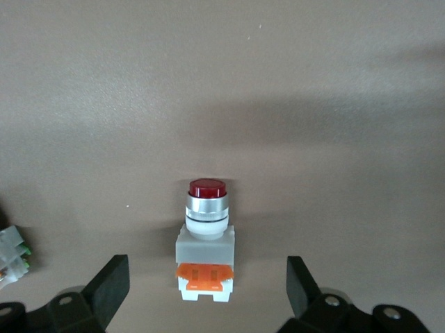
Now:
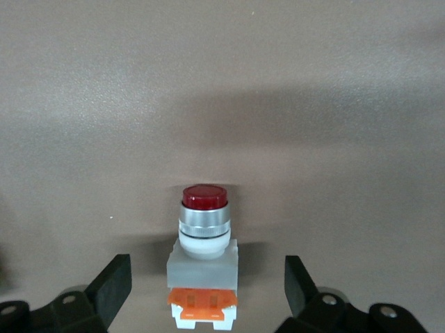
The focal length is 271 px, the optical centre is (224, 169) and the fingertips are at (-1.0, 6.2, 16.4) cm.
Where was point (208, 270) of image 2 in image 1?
[209, 249]
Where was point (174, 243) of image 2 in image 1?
[181, 228]
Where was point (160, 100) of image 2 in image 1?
[171, 108]
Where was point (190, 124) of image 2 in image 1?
[196, 128]
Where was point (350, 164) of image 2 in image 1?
[329, 163]
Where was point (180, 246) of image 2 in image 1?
[186, 229]
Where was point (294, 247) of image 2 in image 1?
[283, 233]
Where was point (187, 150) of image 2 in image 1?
[193, 150]
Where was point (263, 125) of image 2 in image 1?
[257, 129]
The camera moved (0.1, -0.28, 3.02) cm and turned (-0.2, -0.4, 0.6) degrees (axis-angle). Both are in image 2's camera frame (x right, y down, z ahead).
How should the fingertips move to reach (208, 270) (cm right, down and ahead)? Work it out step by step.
Match in image 1: (209, 249)
Lens distortion: small
With the camera's turn undone = (209, 249) rotated by (0.2, 0.4, -0.6) degrees = (212, 248)
Disparity in y = 248 − 270 = -22 px
Pixels from centre = 248 − 169 = 79 px
Depth = (focal length × move down − pixels from centre × move ahead) ÷ disparity = (271 × (-0.28) − 79 × 3.02) ÷ (-22) = (-75.88 − 238.58) ÷ (-22) = -314.46 ÷ (-22) = 14.3 cm
Right of the camera = (x − centre x) × depth ÷ focal length = (208 − 224) × 14.3 ÷ 271 = -0.8 cm
Down from the camera = (y − centre y) × depth ÷ focal length = (270 − 169) × 14.3 ÷ 271 = 5.3 cm
Offset = (right, down, depth) − fingertips = (-0.8, 5.3, 14.3) − (-1.0, 6.2, 16.4) = (0.2, -0.9, -2.1) cm
Between the fingers? maybe
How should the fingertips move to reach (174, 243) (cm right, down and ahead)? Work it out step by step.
Match in image 1: (181, 228)
Lens distortion: small
With the camera's turn undone = (181, 228) rotated by (0.2, 0.4, -0.6) degrees = (184, 227)
Disparity in y = 227 − 243 = -16 px
Pixels from centre = 227 − 169 = 58 px
Depth = (focal length × move down − pixels from centre × move ahead) ÷ disparity = (271 × (-0.28) − 58 × 3.02) ÷ (-16) = (-75.88 − 175.16) ÷ (-16) = -251.04 ÷ (-16) = 15.7 cm
Right of the camera = (x − centre x) × depth ÷ focal length = (174 − 224) × 15.7 ÷ 271 = -2.9 cm
Down from the camera = (y − centre y) × depth ÷ focal length = (243 − 169) × 15.7 ÷ 271 = 4.3 cm
Offset = (right, down, depth) − fingertips = (-2.9, 4.3, 15.7) − (-1.0, 6.2, 16.4) = (-1.9, -1.9, -0.7) cm
Between the fingers? no
